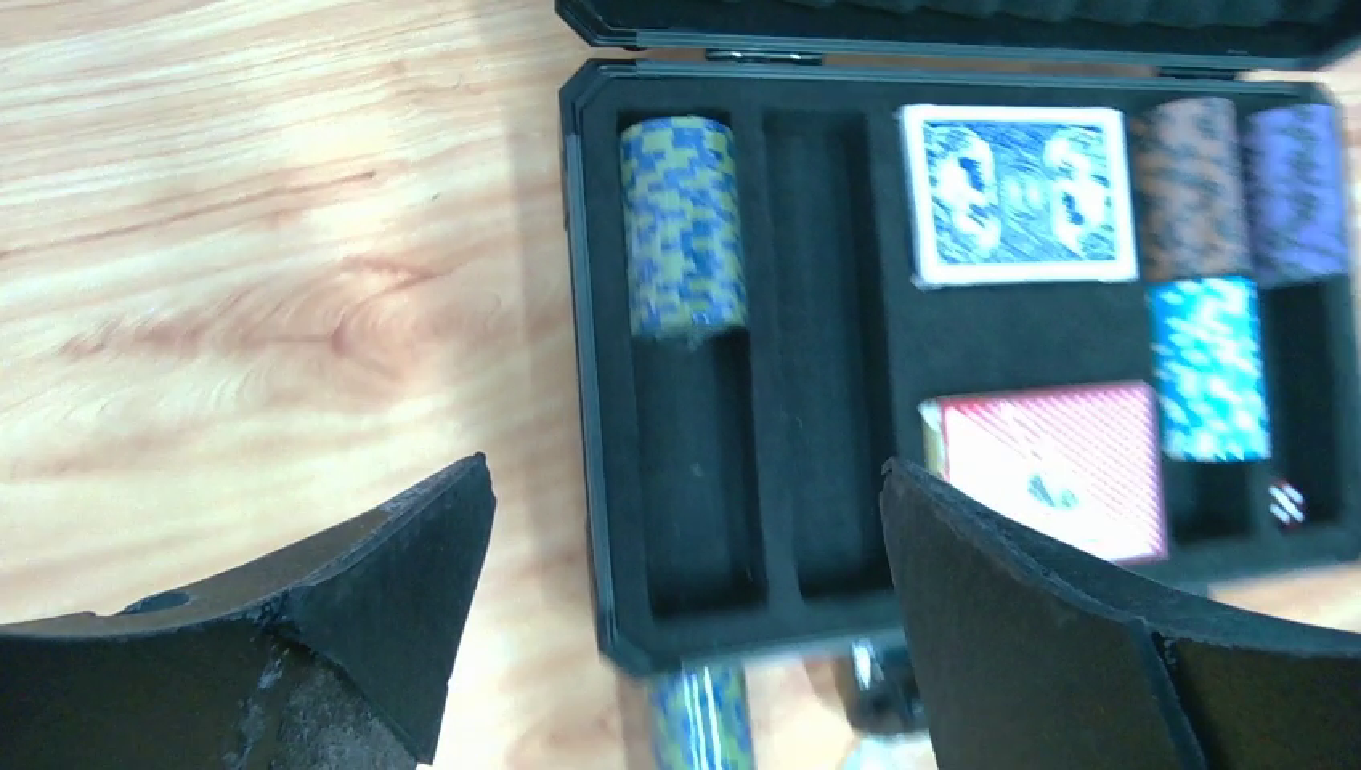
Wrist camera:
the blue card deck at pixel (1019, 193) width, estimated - 67 millimeters.
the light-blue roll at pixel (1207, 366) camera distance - 261 millimeters.
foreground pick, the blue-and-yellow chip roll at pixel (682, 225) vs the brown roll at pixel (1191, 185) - The blue-and-yellow chip roll.
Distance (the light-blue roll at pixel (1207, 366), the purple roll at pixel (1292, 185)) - 87 millimeters.
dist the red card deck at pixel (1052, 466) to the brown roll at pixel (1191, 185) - 123 millimeters.
